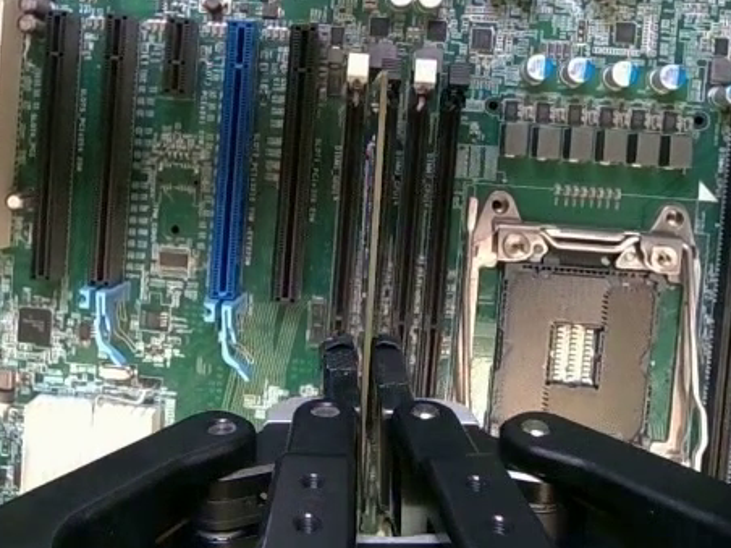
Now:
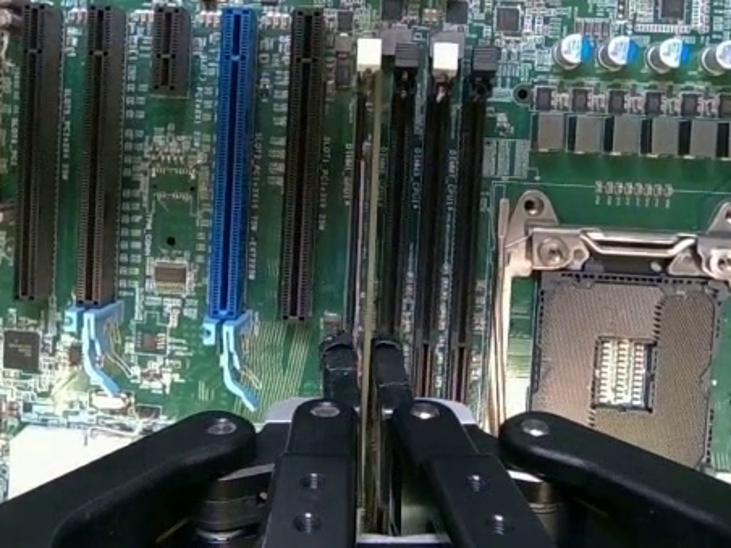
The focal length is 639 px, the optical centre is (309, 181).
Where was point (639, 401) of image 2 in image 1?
[588, 379]
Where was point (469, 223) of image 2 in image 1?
[443, 219]
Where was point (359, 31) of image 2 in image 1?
[350, 45]
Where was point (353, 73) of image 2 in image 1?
[343, 82]
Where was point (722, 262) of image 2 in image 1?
[661, 258]
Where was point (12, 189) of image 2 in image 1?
[30, 179]
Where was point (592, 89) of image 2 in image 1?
[554, 103]
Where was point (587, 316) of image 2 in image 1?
[544, 303]
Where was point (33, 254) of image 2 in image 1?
[49, 238]
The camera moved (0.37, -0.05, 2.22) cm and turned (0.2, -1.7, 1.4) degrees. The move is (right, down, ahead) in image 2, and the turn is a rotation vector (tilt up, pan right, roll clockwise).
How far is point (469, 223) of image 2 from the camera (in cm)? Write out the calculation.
Match in image 1: (443, 219)
Lens distortion: small
Corrected for the turn = (443, 219) rotated by (-0.2, 1.7, -1.4) degrees = (464, 218)
Parallax in x = 464 - 469 = -5 px, too small to triangulate
Estimated depth ~ 18.3 cm
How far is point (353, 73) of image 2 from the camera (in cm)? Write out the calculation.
Match in image 1: (343, 82)
Lens distortion: small
Corrected for the turn = (343, 82) rotated by (-0.2, 1.7, -1.4) degrees = (360, 83)
Parallax in y = 83 - 73 = 10 px
Pixels from centre = 83 - 181 = -98 px
Depth = (focal length * move down - pixels from centre * move ahead) / parallax = (639 * (-0.05) - (-98) * 2.22) / 10 = (-31.95 - (-217.56)) / 10 = 185.61 / 10 = 18.6 cm
